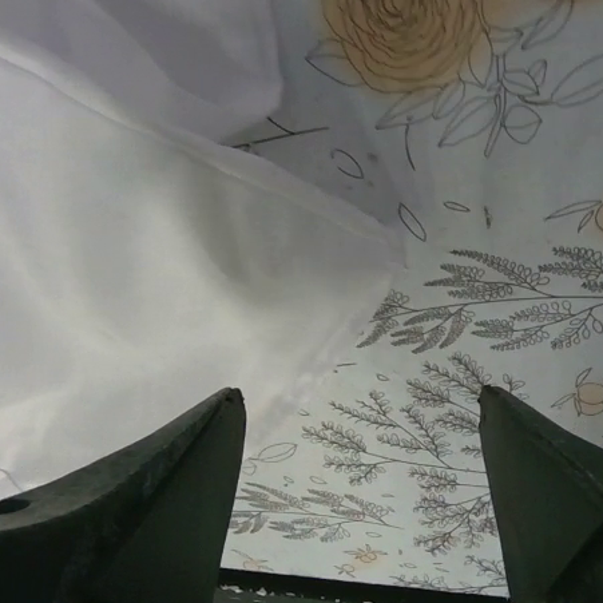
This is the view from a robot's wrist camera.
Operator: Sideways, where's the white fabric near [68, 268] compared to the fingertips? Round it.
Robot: 0.10 meters to the left
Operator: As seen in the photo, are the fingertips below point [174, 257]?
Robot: yes
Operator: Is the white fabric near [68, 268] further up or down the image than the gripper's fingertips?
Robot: up
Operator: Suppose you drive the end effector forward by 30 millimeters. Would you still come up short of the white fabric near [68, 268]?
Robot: yes
